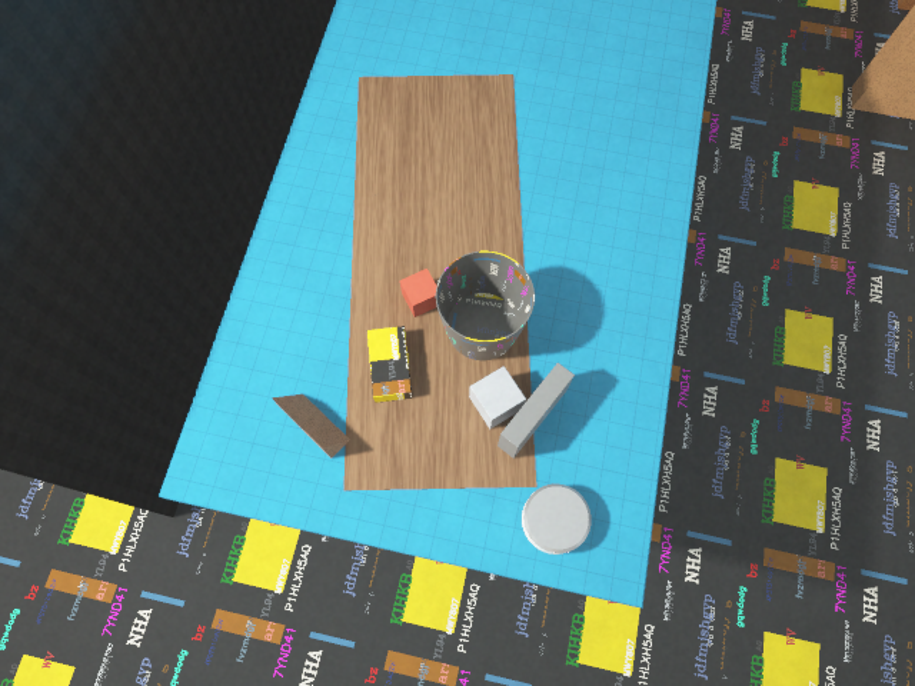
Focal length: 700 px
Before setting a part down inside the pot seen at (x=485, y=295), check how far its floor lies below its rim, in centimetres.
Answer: 10
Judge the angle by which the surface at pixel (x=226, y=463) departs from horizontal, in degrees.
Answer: 0
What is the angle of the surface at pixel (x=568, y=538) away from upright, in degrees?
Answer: 89
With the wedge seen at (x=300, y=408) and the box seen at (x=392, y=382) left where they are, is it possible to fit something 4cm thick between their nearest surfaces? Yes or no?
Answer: Yes
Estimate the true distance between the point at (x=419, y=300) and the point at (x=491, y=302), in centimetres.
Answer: 11
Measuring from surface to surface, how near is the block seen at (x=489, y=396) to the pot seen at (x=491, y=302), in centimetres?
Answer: 2
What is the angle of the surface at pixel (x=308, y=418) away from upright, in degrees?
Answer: 26
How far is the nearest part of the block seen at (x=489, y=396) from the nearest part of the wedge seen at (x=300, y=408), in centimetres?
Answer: 17
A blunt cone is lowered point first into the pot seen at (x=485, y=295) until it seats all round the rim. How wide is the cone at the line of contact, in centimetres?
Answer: 12
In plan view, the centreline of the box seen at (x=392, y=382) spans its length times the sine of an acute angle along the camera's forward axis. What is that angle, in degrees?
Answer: 83
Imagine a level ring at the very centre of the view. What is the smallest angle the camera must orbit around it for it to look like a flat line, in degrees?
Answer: 70
